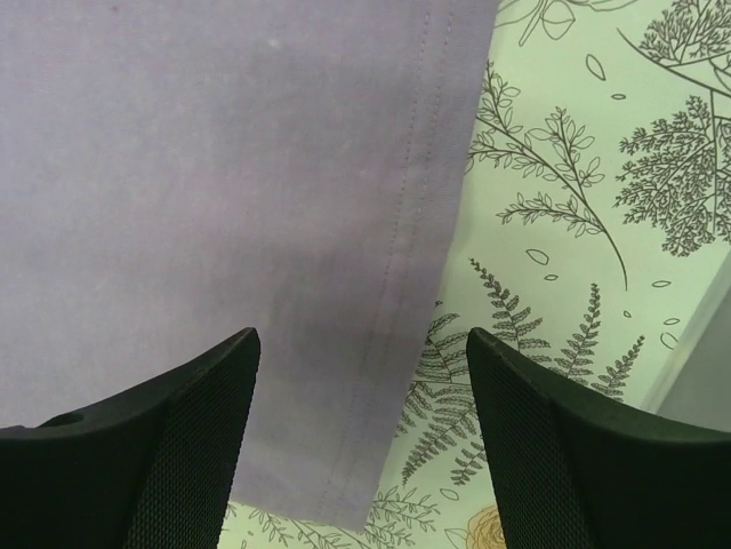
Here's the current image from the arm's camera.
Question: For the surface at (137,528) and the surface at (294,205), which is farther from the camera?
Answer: the surface at (294,205)

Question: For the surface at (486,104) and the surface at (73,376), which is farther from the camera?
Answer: the surface at (73,376)

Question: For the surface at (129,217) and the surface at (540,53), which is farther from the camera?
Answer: the surface at (129,217)

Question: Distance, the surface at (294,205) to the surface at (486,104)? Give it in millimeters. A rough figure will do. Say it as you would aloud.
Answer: sixty-nine millimetres

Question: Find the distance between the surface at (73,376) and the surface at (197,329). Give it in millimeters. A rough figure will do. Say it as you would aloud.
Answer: sixty millimetres

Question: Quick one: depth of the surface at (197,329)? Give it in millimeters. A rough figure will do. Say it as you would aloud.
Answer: one hundred seventy millimetres

